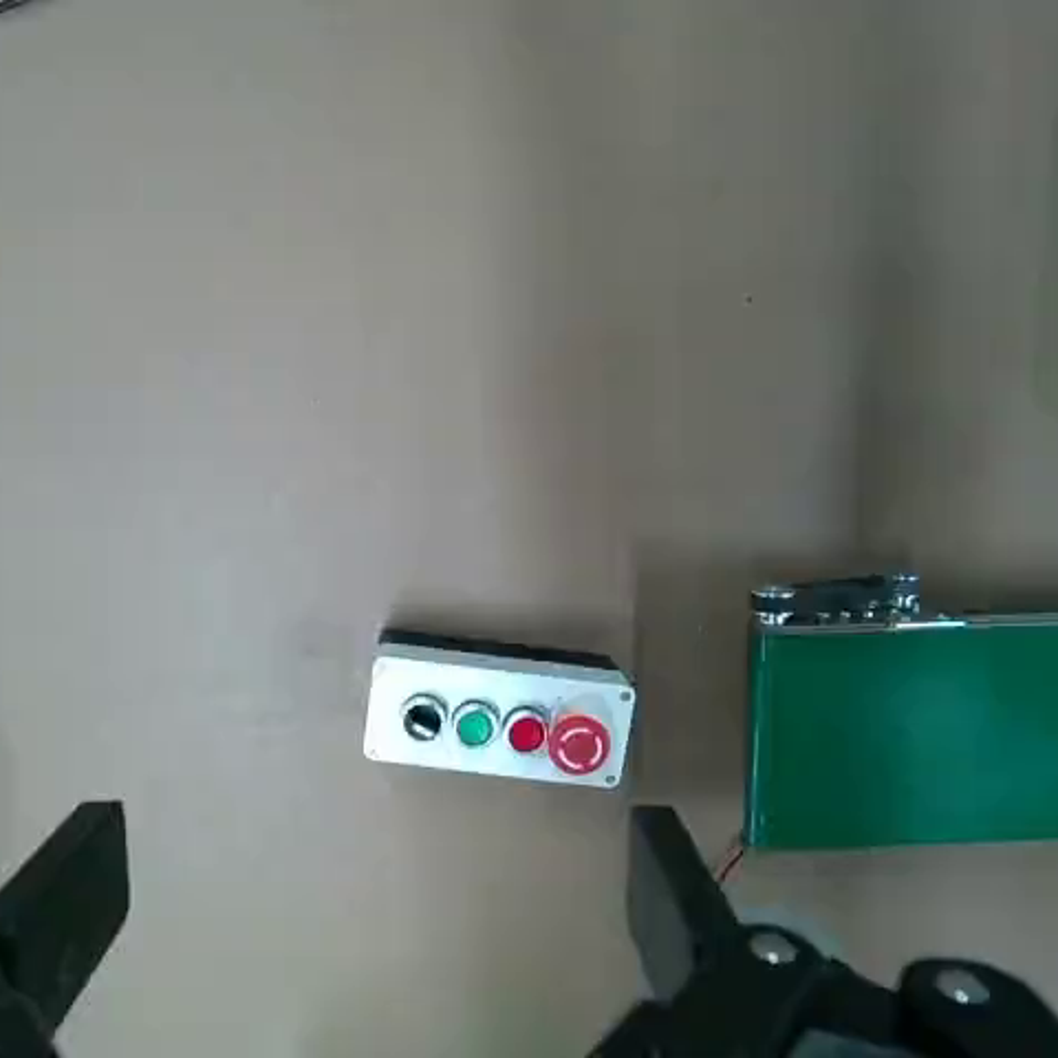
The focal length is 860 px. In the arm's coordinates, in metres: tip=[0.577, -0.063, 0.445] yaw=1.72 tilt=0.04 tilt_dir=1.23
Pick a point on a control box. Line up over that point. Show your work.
Control box: at (497, 715)
Going straight down, the gripper lands at: (407, 522)
Gap right in the image ~ 0.057 m
Gap up in the image ~ -0.116 m
Image right, in the arm's axes = (cos(yaw), sin(yaw)) = (cos(1.72), sin(1.72)) = (-0.149, 0.989)
Image up, in the arm's axes = (-sin(yaw), cos(yaw)) = (-0.989, -0.149)
Move = gap right * image right + gap up * image up = 0.057 * (-0.149, 0.989) + (-0.116) * (-0.989, -0.149) = (0.106, 0.074) m
New position = tip + move = (0.577, -0.063) + (0.106, 0.074) = (0.683, 0.011) m
Distance to move = sqrt(0.106**2 + 0.074**2) = 0.129 m
Lined up before moving (within 0.02 m)? 0.129 >= 0.02, so no
